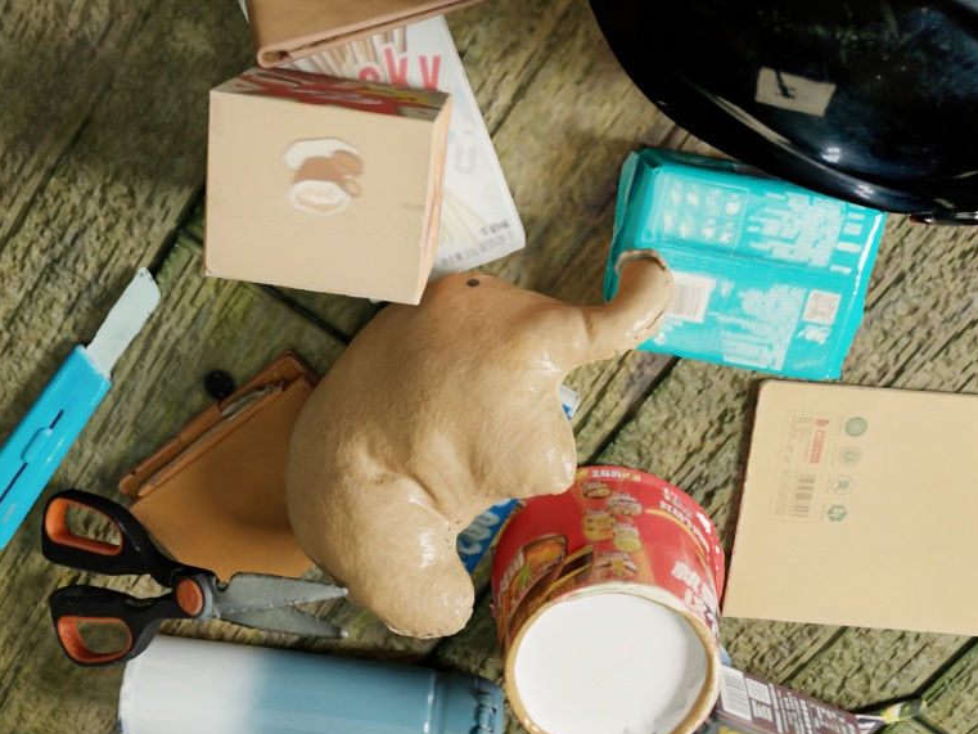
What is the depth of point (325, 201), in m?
0.480
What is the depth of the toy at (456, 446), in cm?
56.6
